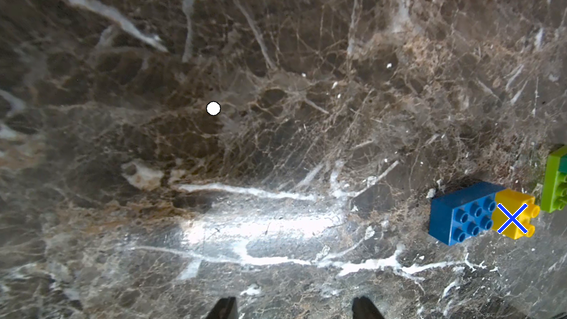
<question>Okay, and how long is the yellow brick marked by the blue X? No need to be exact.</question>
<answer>3 cm</answer>
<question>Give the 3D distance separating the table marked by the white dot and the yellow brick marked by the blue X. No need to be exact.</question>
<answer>23 cm</answer>
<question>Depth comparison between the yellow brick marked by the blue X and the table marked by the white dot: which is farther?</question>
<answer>the yellow brick</answer>
